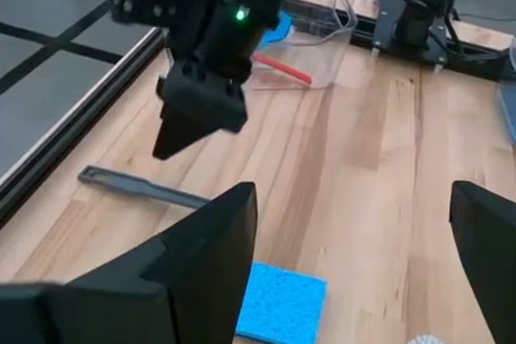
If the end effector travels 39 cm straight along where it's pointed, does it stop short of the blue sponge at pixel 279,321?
no
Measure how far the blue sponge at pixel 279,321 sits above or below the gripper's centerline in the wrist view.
22 cm down
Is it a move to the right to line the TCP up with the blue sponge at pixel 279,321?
no
